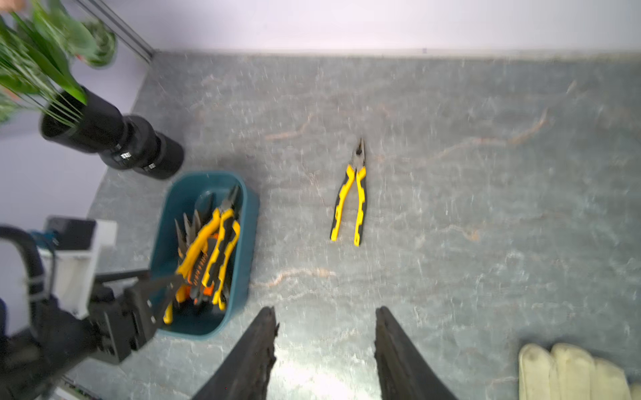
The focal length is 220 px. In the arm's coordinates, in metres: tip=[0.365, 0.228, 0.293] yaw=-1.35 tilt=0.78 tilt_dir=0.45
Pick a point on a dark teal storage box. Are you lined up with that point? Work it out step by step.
Dark teal storage box: pixel (192, 189)
Where the gripper would land if it went straight down: (360, 282)
Offset right in the image ≈ -0.307 m
Offset up in the image ≈ 0.149 m
Image right, in the arm's axes = (cos(yaw), sin(yaw)) = (cos(-1.35), sin(-1.35)) = (0.219, -0.976)
Image up, in the arm's axes = (-sin(yaw), cos(yaw)) = (0.976, 0.219)
Move = offset right × image right + offset up × image up = -0.307 × (0.219, -0.976) + 0.149 × (0.976, 0.219) = (0.078, 0.332) m
Target = tip + move = (0.365, 0.228) + (0.078, 0.332) = (0.443, 0.560) m
Distance to move = √(0.078² + 0.332²) = 0.341 m
Lined up (within 0.02 m)? 0.341 ≥ 0.02, so no
